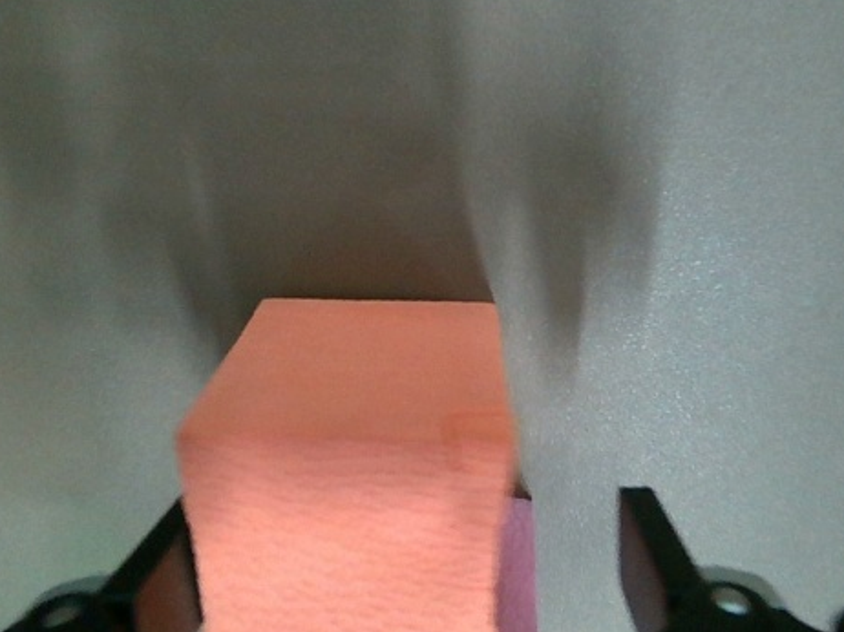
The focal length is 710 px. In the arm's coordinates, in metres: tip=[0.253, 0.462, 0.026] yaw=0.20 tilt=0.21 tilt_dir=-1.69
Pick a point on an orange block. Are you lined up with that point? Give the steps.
Orange block: at (346, 444)
Going straight down, the gripper lands at: (419, 503)
Offset right in the image: about -0.008 m
Offset up in the image: about 0.036 m
Image right, in the arm's axes = (cos(yaw), sin(yaw)) = (cos(0.20), sin(0.20)) = (0.980, 0.199)
Image up, in the arm's axes = (-sin(yaw), cos(yaw)) = (-0.199, 0.980)
Move = offset right * image right + offset up * image up = -0.008 * (0.980, 0.199) + 0.036 * (-0.199, 0.980) = (-0.015, 0.034) m
Target = tip + move = (0.253, 0.462) + (-0.015, 0.034) = (0.238, 0.496) m
Length of the move = sqrt((-0.015)^2 + 0.034^2) = 0.037 m
Lined up (within 0.02 m)? 0.037 >= 0.02, so no
